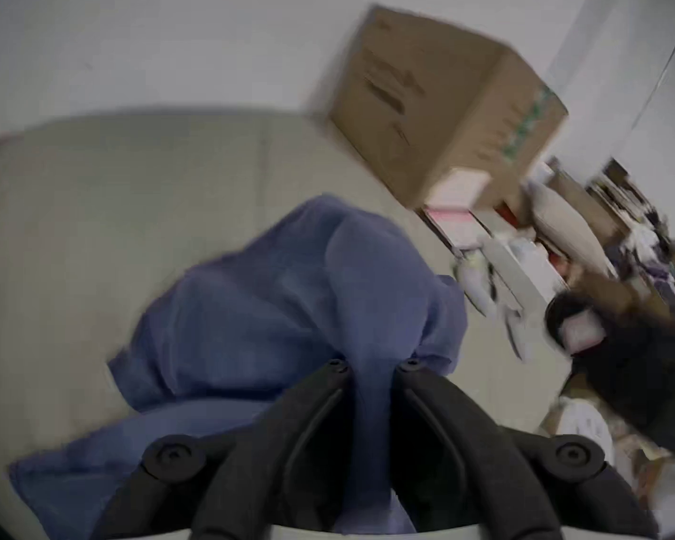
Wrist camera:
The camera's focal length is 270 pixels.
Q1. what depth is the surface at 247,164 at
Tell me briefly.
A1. Looks like 0.609 metres.

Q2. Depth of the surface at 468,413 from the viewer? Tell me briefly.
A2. 0.064 metres or so.

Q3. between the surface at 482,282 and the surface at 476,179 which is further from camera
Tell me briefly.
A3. The surface at 476,179 is more distant.

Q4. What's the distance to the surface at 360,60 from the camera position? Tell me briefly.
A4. I'd estimate 0.721 metres.

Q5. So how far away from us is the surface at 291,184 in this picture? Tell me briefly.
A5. Close to 0.606 metres.

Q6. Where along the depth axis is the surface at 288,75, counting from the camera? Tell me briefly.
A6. Approximately 0.772 metres.

